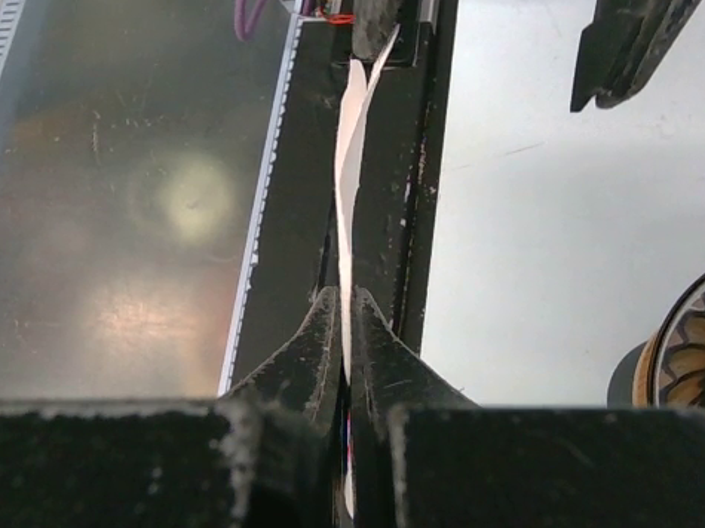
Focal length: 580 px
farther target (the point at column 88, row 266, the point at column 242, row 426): the point at column 88, row 266
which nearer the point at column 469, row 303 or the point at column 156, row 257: the point at column 469, row 303
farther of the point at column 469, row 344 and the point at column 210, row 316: the point at column 210, row 316
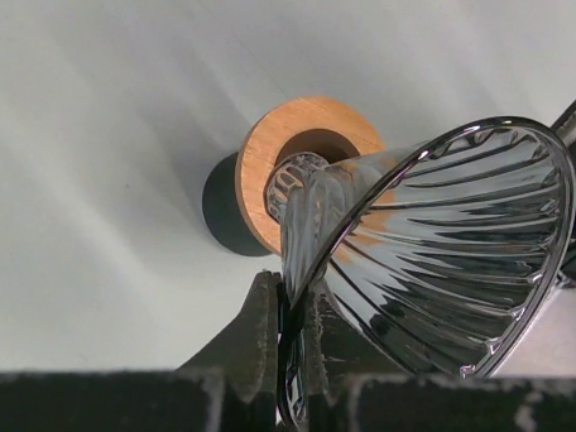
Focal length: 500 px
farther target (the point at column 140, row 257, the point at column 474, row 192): the point at column 140, row 257
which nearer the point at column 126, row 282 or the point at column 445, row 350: the point at column 445, row 350
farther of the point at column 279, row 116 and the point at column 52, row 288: the point at column 52, row 288
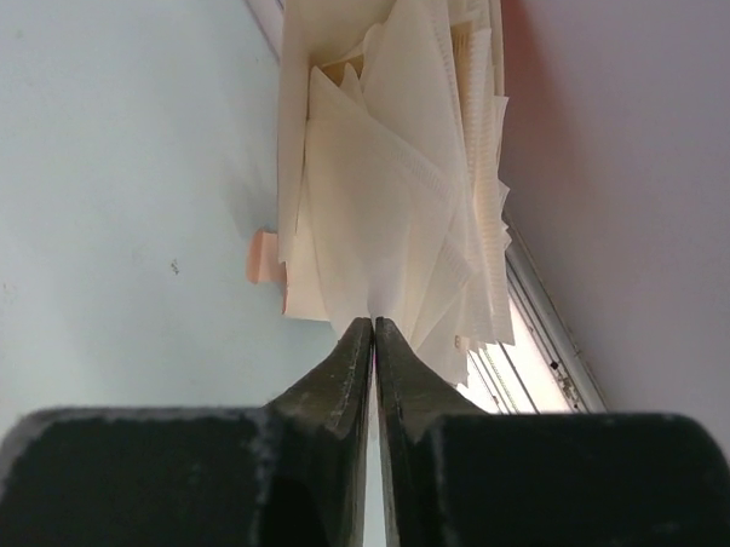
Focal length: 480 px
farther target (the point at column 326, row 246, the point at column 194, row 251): the point at column 194, row 251
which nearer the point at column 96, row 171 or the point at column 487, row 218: the point at column 487, row 218
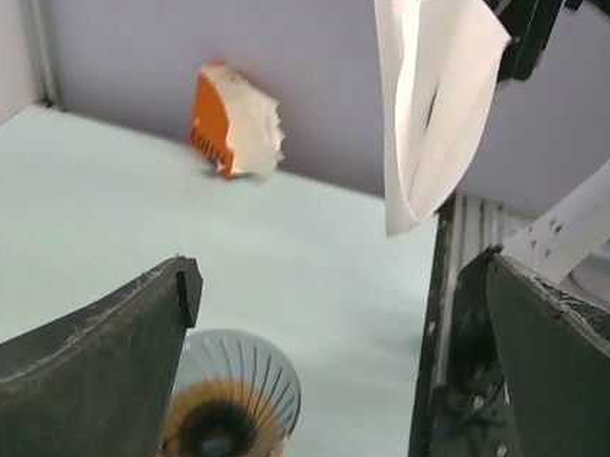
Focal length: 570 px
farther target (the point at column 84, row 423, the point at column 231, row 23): the point at column 231, row 23
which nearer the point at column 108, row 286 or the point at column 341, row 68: the point at column 108, row 286
